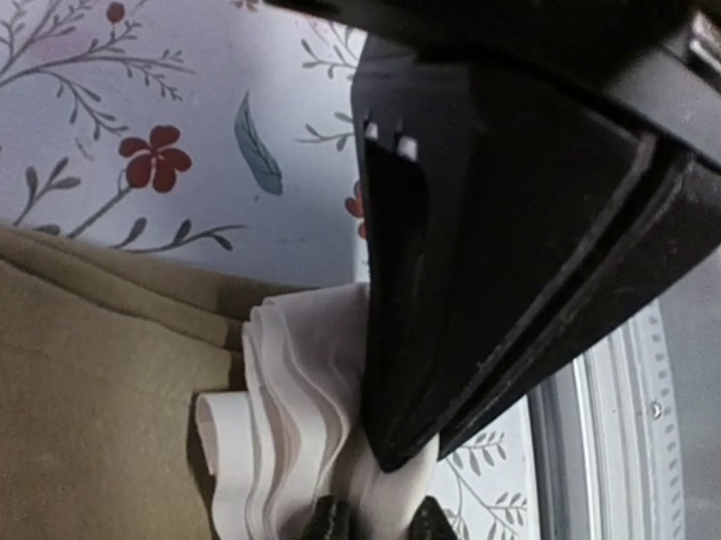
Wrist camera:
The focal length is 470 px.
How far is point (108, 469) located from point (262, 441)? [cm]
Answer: Approximately 3.1 cm
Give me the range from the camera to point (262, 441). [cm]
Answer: Approximately 8.6 cm
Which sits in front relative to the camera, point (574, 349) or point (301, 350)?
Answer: Point (574, 349)
